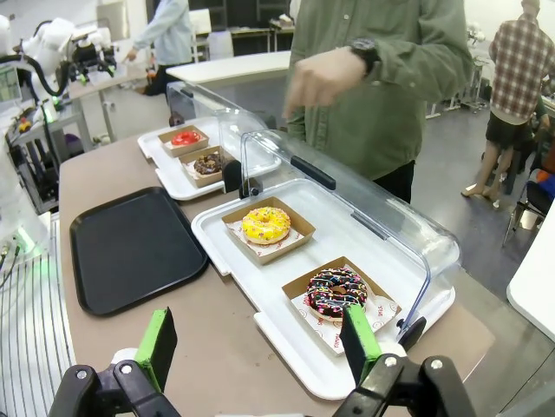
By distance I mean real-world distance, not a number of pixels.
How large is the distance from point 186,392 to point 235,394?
2.90 inches

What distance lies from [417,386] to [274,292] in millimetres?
432

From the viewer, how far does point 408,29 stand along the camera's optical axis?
1.627ft

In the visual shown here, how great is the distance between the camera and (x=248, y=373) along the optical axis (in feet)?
1.317

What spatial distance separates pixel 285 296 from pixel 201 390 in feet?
0.645

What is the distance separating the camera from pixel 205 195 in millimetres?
791

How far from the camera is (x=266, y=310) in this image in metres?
0.480

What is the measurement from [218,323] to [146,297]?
0.155 m

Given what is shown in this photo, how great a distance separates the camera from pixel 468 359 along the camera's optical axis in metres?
0.369

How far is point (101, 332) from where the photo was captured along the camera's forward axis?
47.9 cm

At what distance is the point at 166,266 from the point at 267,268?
0.668 feet

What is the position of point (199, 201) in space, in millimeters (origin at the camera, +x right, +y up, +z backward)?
(-183, 43, -781)

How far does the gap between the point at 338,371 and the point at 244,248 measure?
29.3 centimetres

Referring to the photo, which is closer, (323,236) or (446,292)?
(446,292)

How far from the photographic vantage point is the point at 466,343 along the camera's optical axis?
0.391 meters

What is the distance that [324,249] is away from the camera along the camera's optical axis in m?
0.554

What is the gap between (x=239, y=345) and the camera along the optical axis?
441mm

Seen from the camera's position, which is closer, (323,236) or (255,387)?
(255,387)

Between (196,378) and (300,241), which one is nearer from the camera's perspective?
(196,378)

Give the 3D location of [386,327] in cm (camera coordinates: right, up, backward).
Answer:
(15.9, -15.3, -40.6)

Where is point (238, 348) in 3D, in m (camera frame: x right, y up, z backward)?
(-0.050, -0.191, -0.437)
